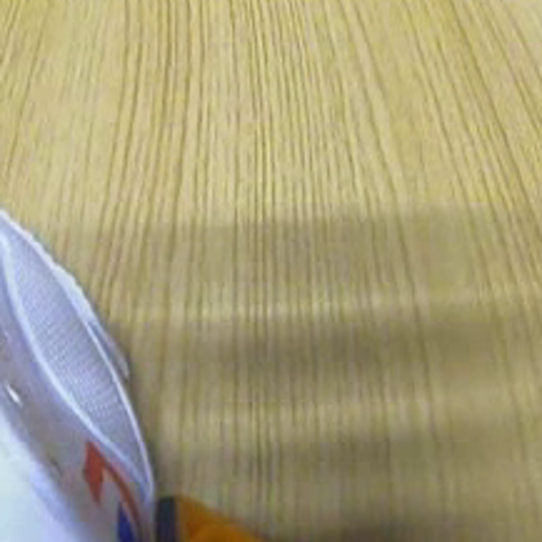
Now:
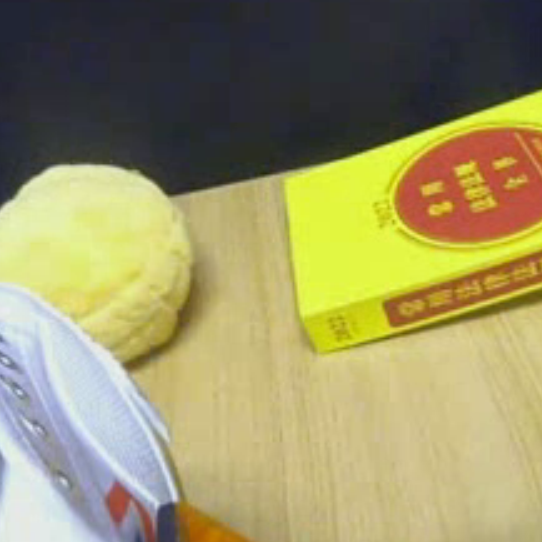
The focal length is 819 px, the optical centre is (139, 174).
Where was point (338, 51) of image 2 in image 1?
out of view
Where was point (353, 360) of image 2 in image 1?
out of view
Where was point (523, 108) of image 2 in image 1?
out of view
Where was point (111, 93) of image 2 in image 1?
out of view
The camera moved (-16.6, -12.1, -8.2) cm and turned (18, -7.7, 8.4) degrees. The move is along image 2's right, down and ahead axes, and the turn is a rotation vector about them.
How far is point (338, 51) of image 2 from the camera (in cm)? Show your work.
Same point in image 1: out of view, so can't triangulate
Depth by eye ≈ 71.2 cm
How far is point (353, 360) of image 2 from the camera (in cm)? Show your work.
Same point in image 1: out of view, so can't triangulate
Depth by eye ≈ 47.6 cm
